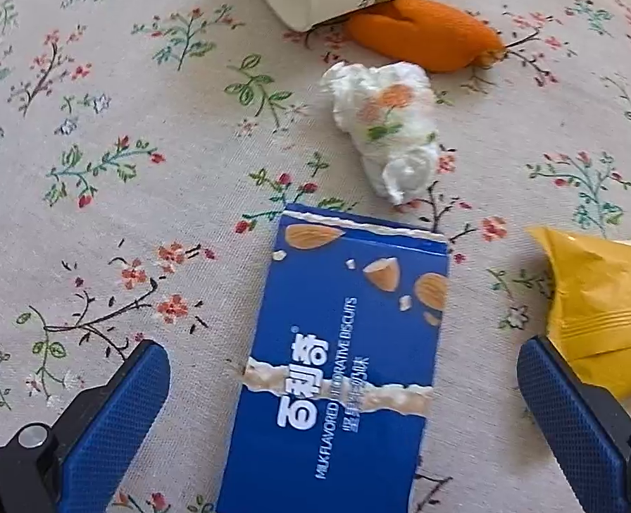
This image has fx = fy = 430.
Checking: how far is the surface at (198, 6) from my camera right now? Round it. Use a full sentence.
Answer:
Looking through the camera, the surface at (198, 6) is about 19 centimeters away.
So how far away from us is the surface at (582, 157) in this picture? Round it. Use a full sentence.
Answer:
Seen from the camera, the surface at (582, 157) lies at a depth of 17 centimeters.
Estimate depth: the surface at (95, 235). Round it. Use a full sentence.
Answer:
The surface at (95, 235) lies at roughly 15 centimeters from the camera.
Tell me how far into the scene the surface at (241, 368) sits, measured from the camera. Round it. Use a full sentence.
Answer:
The surface at (241, 368) lies at roughly 14 centimeters from the camera.
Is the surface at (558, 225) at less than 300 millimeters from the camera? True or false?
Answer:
True
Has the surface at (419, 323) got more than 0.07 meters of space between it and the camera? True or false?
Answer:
True
